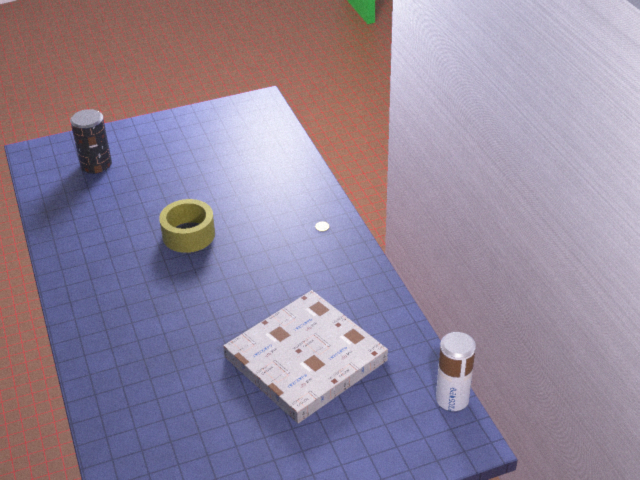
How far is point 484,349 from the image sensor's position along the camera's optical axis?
2.286 m

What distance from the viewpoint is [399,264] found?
270.6 cm

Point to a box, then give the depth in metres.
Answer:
[305, 355], 1.621 metres

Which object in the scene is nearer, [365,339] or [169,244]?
[365,339]

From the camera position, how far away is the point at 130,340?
1.694 metres

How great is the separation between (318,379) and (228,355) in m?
0.165

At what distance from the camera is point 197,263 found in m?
1.839

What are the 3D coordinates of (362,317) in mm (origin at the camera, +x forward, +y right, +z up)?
(1725, 74, -136)

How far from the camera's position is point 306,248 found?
1865 mm

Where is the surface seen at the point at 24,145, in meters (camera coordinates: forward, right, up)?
(2.136, -0.641, 0.205)

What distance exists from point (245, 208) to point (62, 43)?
2.381 meters

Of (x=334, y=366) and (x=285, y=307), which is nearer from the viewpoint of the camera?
(x=334, y=366)

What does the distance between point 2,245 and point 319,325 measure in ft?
5.700

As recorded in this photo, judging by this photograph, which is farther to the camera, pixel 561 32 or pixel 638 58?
pixel 561 32

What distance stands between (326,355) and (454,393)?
223mm

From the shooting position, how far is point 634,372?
1.685 m

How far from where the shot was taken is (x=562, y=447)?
2025 mm

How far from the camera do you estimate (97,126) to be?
6.512 feet
